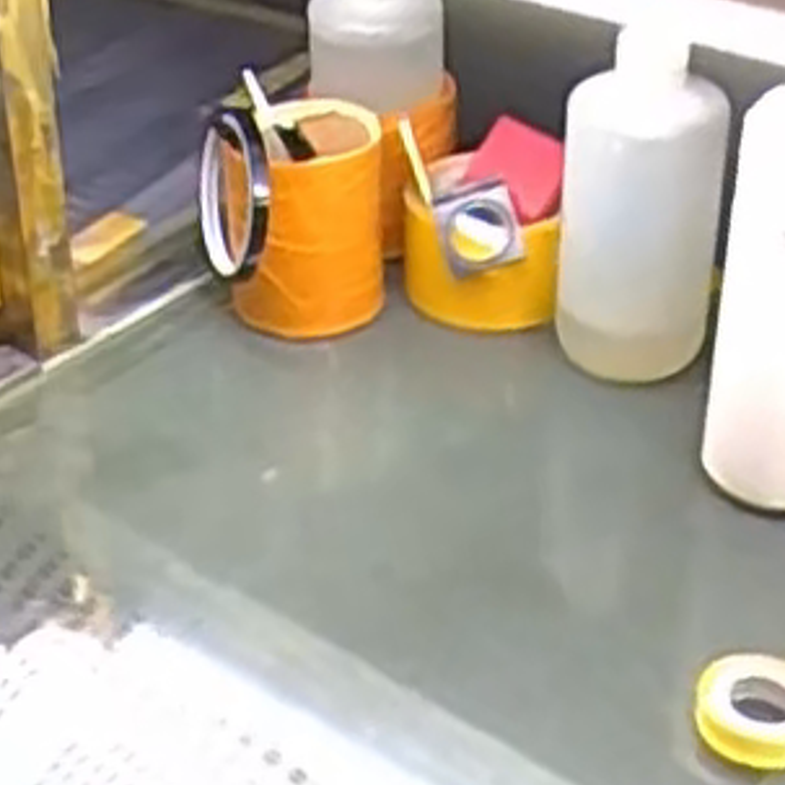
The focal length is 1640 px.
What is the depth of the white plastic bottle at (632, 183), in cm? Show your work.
Opposite edges: (657, 26), (621, 383)
Real size ~ 17.4 cm
Size in the image = sqrt((657 - 621)**2 + (383 - 26)**2) = 359 px
Depth = focal length * real size / size in the image = 1640 * 17.4 / 359 = 79.5 cm
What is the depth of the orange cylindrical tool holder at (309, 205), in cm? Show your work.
Opposite edges: (308, 99), (306, 341)
Real size ~ 13.0 cm
Size in the image = sqrt((308 - 306)**2 + (341 - 99)**2) = 242 px
Depth = focal length * real size / size in the image = 1640 * 13.0 / 242 = 88.1 cm
